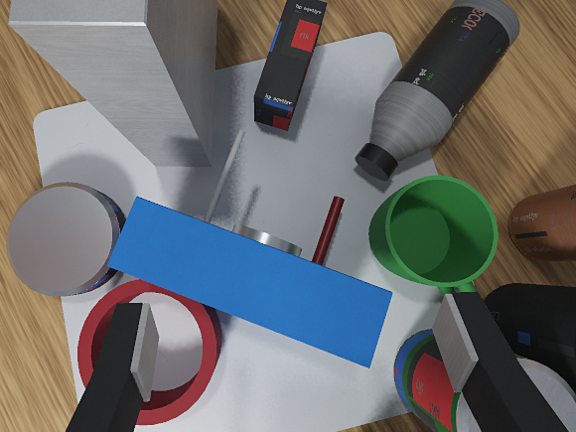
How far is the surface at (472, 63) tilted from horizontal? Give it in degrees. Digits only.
21
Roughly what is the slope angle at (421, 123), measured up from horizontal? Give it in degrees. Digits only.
31
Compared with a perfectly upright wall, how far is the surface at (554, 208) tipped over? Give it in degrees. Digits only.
0
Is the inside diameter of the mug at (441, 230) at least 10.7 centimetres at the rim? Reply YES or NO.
NO.
